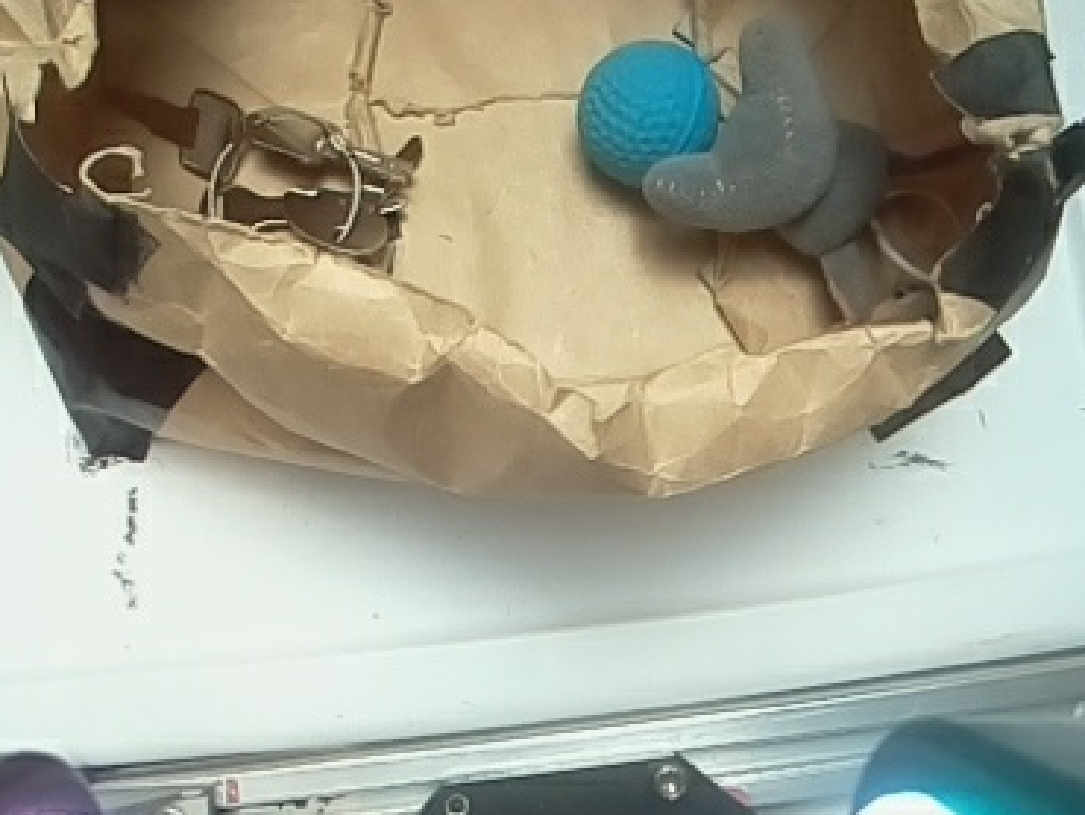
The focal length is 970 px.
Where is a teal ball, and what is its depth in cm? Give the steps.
Position in the image: (649, 107)
Edges: (581, 144), (711, 70)
Apparent size = √((711 − 581)² + (144 − 70)²) = 150 px
True size ≈ 4.2 cm
Depth = focal length × true size / apparent size = 970 × 4.2 / 150 = 27.2 cm
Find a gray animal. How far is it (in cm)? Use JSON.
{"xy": [769, 150], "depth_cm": 25.7}
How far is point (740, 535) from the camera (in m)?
0.290
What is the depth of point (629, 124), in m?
0.271
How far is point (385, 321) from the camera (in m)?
0.180
